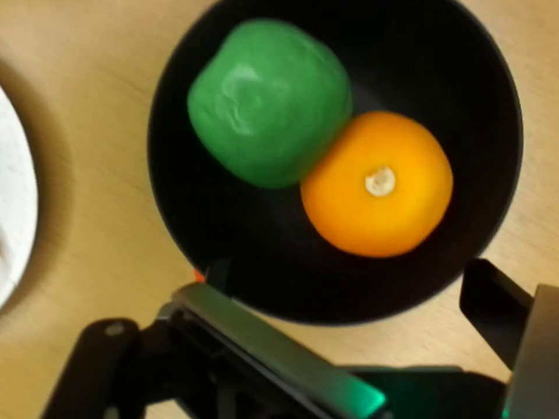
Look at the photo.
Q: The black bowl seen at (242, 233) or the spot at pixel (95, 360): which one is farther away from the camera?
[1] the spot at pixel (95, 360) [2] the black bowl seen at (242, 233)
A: [2]
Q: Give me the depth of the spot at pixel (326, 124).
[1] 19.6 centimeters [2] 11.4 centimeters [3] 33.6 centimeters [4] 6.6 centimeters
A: [1]
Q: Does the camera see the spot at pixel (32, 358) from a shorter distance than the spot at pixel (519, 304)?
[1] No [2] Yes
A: [1]
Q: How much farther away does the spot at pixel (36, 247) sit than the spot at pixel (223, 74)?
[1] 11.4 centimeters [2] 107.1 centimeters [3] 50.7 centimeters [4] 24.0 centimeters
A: [1]
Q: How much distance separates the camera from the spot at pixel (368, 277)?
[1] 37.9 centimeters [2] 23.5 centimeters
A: [2]
